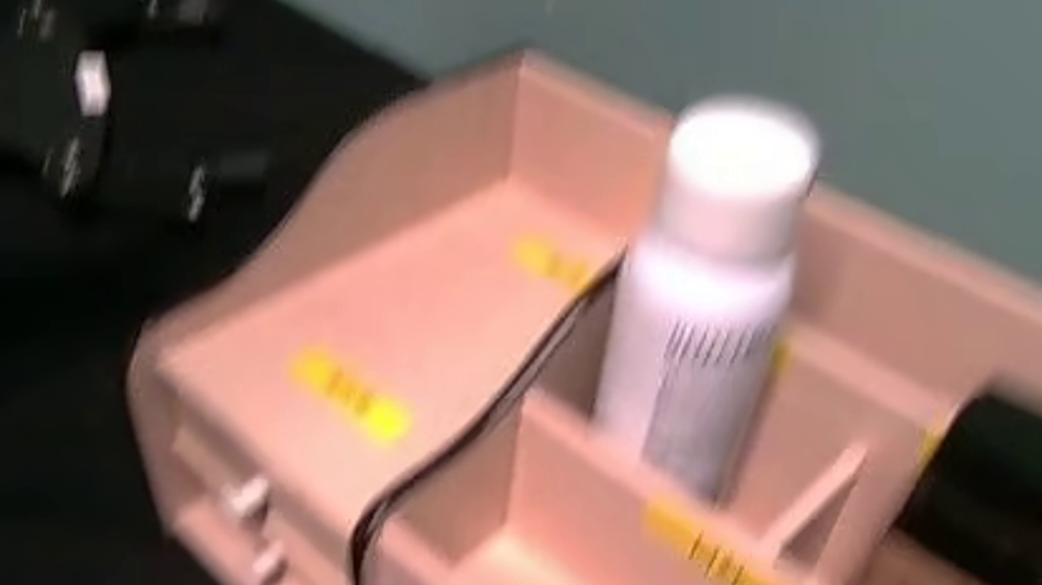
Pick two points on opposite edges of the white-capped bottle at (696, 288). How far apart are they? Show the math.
Real size ≈ 4.1 cm
Endpoints: (624, 267), (784, 314)
Size in pixels = sqrt((784 - 624)^2 + (314 - 267)^2) = 167 px
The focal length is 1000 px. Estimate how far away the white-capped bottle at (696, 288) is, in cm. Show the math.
Distance = focal length * real size / size in pixels = 1000 * 4.1 / 167 = 24.6 cm
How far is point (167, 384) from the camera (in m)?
0.336
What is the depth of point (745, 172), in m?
0.224
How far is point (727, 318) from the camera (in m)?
0.242
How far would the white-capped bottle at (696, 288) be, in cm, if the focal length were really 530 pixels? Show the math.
Distance = focal length * real size / size in pixels = 530 * 4.1 / 167 = 13.0 cm
